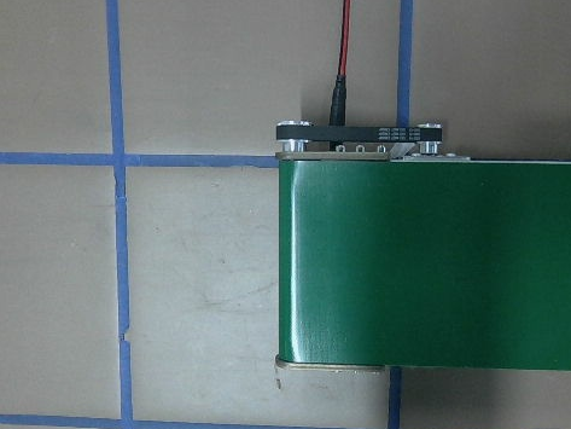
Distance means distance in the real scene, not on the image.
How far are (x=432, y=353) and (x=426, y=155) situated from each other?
147 millimetres

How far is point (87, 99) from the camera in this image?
0.48m

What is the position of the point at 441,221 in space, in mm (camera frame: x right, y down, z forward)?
(110, 5, 391)

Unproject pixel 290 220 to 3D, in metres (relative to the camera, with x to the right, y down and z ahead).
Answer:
(0.004, 0.004, 0.402)

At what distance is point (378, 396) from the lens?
1.574 feet

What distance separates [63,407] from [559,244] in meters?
0.44

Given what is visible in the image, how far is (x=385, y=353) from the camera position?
40.0cm

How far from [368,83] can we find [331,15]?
0.204 ft

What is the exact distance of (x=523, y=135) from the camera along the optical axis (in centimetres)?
45.0

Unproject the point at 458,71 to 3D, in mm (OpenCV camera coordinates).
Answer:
(139, -114, 451)

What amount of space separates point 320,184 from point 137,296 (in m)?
0.21

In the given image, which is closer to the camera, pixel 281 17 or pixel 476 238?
pixel 476 238

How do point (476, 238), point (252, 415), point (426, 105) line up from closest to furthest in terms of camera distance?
point (476, 238) → point (426, 105) → point (252, 415)

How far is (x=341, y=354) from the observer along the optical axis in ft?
1.32

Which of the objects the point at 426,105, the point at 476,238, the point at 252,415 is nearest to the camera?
the point at 476,238

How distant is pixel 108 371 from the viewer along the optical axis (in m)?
0.50

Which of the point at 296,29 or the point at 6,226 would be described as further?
the point at 6,226

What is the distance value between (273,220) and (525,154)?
215mm

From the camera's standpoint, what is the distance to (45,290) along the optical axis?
503mm

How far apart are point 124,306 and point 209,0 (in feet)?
0.88

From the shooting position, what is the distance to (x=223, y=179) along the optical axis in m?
0.48

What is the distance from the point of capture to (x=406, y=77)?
0.46 meters
